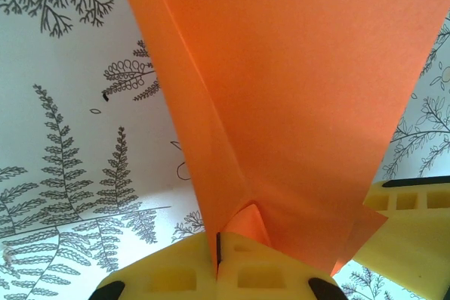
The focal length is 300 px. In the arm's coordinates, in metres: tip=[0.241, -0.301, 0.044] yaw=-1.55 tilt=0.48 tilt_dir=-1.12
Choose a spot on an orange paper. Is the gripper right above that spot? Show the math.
Orange paper: pixel (289, 58)
Where the gripper would land: (184, 206)
Gap right in the picture ≈ 0.027 m
Gap up in the picture ≈ 0.057 m
Picture right, in the arm's axes = (cos(yaw), sin(yaw)) = (cos(-1.55), sin(-1.55)) = (0.021, -1.000)
Picture up, in the arm's axes = (-sin(yaw), cos(yaw)) = (1.000, 0.021)
Move = gap right × picture right + gap up × picture up = 0.027 × (0.021, -1.000) + 0.057 × (1.000, 0.021) = (0.058, -0.026) m
New position = tip + move = (0.241, -0.301) + (0.058, -0.026) = (0.299, -0.327) m
Distance to move = √(0.058² + (-0.026)²) = 0.064 m
Lined up (within 0.02 m)? 0.064 ≥ 0.02, so no
